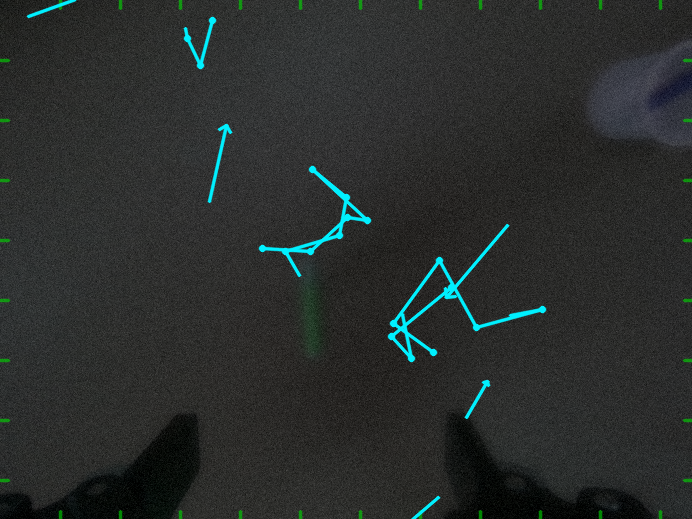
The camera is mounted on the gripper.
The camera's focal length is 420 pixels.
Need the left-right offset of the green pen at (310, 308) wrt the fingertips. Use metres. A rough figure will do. left: 0.04 m
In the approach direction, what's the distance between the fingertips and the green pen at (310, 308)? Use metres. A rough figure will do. 0.36 m
